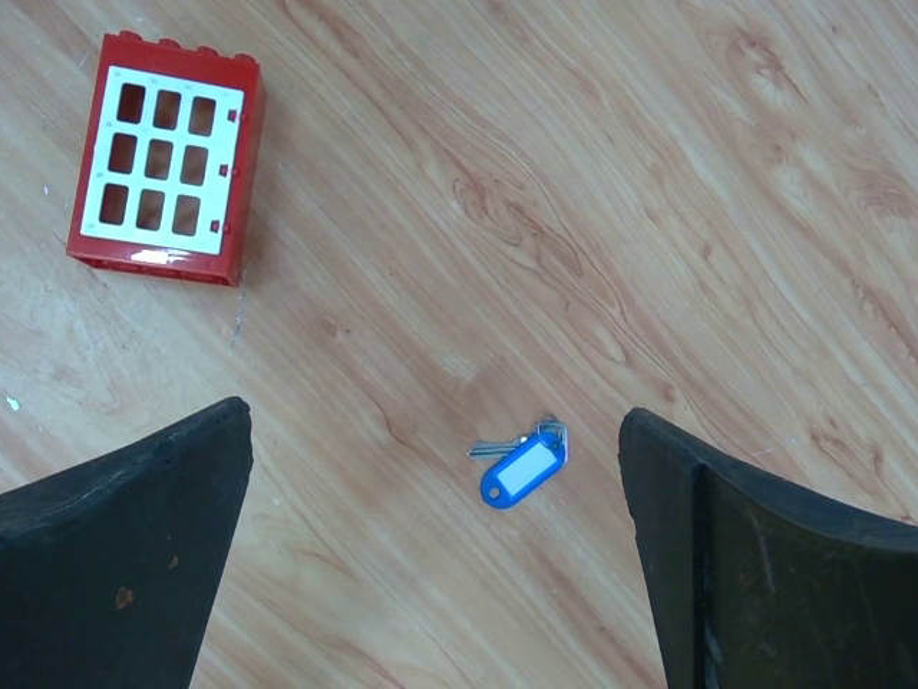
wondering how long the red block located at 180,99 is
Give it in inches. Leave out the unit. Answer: 3.9
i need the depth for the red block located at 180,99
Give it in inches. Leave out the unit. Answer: 10.2
